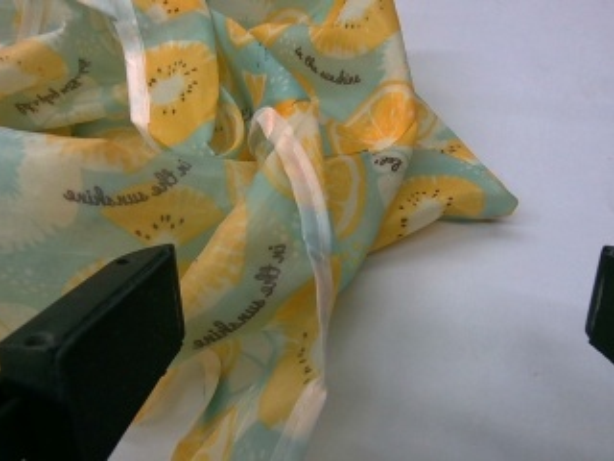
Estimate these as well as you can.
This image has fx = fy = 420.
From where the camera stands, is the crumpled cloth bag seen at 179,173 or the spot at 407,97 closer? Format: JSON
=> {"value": "crumpled cloth bag seen at 179,173"}
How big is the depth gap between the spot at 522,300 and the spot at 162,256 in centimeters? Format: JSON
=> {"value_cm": 6}
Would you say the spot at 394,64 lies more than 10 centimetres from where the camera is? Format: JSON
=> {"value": true}
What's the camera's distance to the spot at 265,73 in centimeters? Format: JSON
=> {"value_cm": 14}
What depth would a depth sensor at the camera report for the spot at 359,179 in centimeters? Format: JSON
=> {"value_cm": 14}
